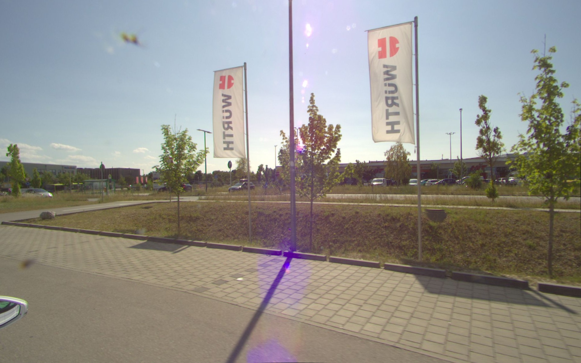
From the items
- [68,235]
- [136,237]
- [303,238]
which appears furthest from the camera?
[303,238]

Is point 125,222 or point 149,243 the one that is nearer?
point 149,243

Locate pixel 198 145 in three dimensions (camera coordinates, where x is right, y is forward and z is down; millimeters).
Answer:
(-4288, 13740, -1867)

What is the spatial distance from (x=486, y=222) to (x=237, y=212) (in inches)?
444

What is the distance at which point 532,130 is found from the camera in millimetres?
7821

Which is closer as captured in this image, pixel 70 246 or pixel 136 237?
pixel 70 246

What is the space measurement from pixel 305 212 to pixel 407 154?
87.0 ft

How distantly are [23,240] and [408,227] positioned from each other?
12743mm

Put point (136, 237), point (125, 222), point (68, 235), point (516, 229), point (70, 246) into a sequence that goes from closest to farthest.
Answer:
1. point (70, 246)
2. point (136, 237)
3. point (68, 235)
4. point (516, 229)
5. point (125, 222)

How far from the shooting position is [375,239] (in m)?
11.6

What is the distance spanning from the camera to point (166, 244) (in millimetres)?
7969

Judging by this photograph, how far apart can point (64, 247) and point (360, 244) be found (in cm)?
952

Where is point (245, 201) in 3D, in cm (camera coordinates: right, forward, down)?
(-277, 1813, 84)

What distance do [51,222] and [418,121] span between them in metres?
15.1

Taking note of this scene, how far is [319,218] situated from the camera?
45.1 ft

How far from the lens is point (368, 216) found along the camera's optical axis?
12.8 metres

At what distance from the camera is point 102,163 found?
875 inches

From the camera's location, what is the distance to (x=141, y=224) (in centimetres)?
1485

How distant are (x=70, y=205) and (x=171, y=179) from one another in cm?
1170

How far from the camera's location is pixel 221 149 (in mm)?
13226

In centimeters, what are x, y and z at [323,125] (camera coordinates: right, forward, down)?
(118, 1065, -211)

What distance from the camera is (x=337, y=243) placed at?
40.0 ft

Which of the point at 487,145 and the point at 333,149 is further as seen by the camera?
the point at 487,145
